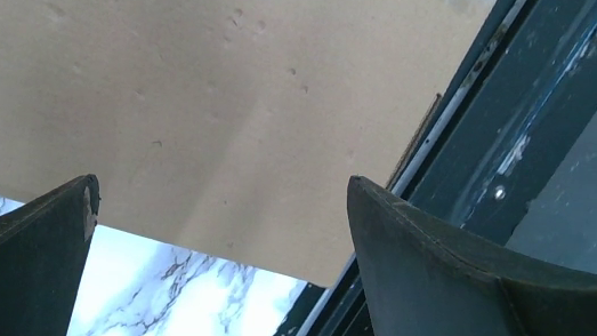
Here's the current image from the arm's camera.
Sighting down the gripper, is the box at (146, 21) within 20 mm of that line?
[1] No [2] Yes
[1] No
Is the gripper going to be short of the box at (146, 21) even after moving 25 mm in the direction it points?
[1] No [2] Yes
[2] Yes
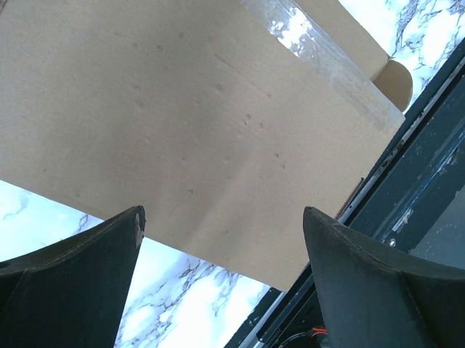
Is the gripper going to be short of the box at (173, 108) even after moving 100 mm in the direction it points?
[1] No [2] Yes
[1] No
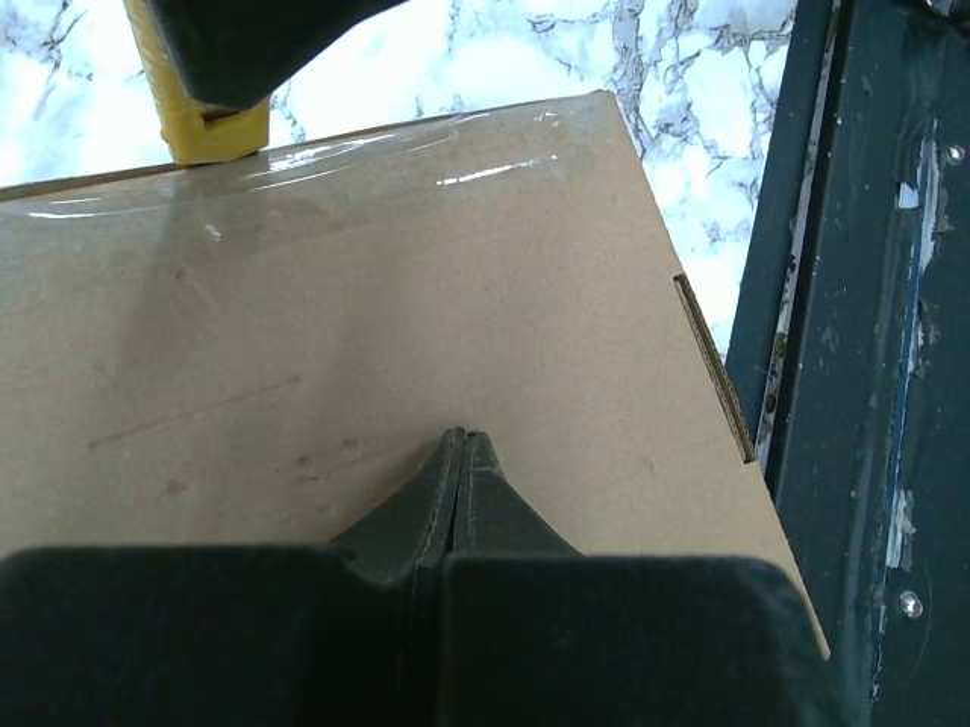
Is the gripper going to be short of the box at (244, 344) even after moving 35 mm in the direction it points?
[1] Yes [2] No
[2] No
